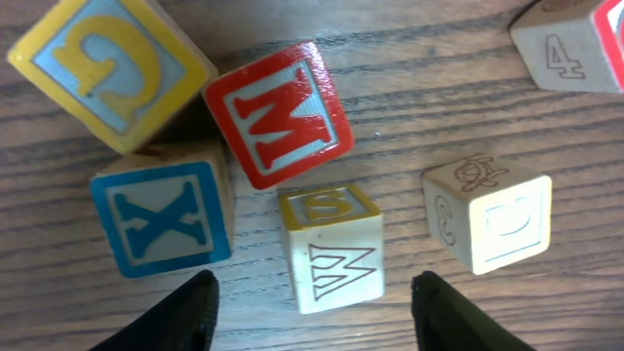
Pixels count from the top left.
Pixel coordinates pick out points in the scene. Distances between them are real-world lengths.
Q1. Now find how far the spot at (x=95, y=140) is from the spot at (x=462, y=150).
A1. 133 mm

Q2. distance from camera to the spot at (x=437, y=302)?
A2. 77 mm

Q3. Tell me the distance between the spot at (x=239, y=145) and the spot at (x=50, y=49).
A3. 44 mm

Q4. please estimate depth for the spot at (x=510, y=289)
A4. 157 mm

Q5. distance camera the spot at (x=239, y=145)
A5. 80 mm

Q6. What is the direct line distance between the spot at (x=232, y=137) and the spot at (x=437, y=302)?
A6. 65 mm

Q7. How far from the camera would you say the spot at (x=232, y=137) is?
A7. 79 mm

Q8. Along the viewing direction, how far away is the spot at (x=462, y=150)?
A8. 128 mm

